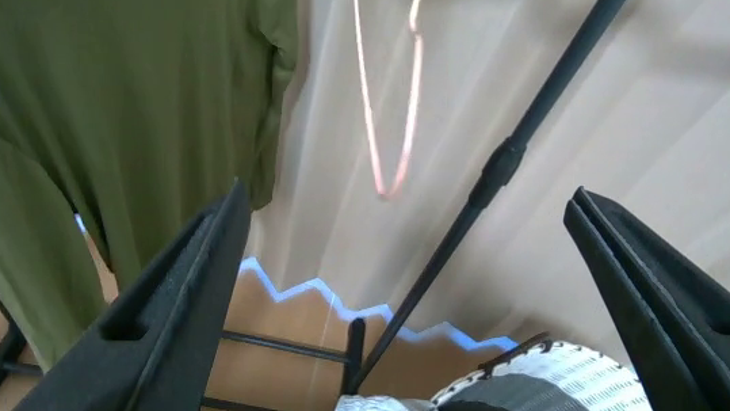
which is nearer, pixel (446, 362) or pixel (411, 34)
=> Pixel (411, 34)
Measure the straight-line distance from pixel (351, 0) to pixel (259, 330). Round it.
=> 77 cm
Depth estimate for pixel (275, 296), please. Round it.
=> 114 cm
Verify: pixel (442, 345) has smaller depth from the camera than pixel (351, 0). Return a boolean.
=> False
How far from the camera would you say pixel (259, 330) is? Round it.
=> 108 cm
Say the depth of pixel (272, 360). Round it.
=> 104 cm
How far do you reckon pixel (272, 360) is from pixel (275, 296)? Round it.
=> 17 cm
